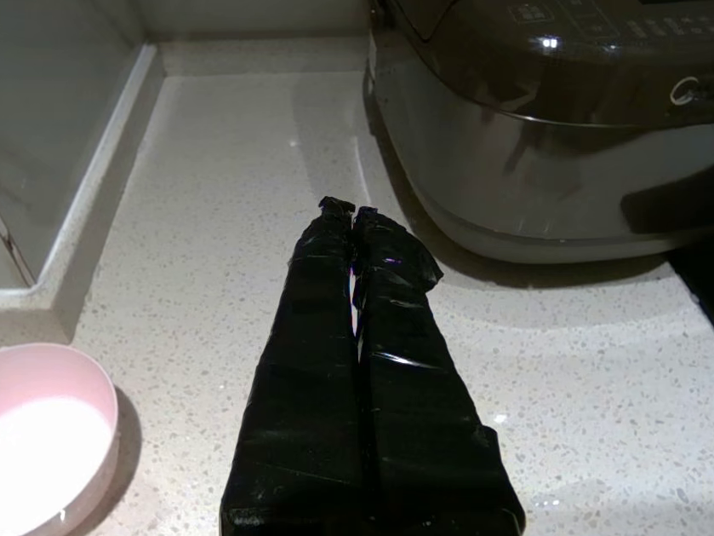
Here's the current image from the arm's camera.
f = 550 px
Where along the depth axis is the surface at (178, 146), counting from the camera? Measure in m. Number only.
0.525
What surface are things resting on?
They are resting on a pale, speckled countertop.
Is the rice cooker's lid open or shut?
Shut
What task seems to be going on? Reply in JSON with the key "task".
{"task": "unclear; the gripper is over a kitchen counter, holding nothing visible"}
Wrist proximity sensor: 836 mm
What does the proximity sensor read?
836 mm
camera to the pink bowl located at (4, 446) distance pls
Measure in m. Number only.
0.302
